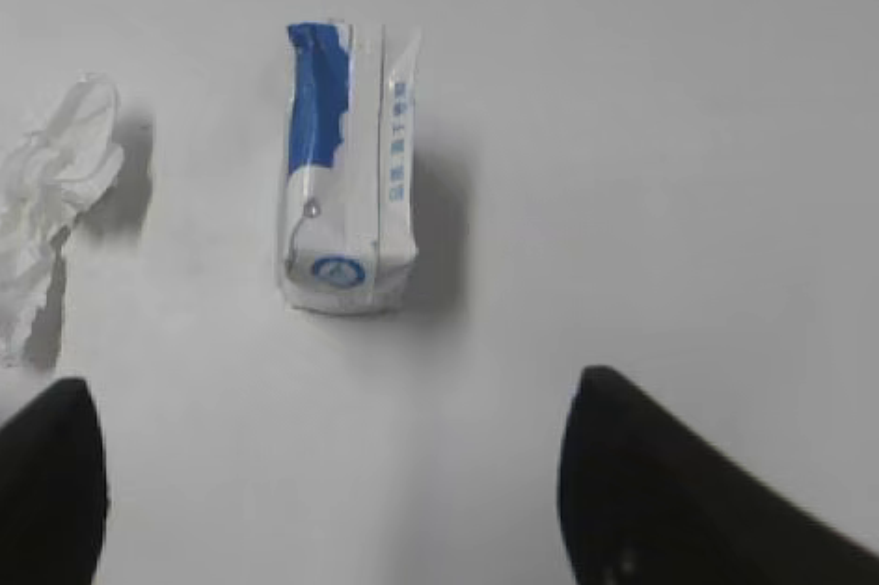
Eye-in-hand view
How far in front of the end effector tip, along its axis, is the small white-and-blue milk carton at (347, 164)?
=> about 11.6 centimetres
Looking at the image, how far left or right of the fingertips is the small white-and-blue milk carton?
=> right: 0.4 centimetres
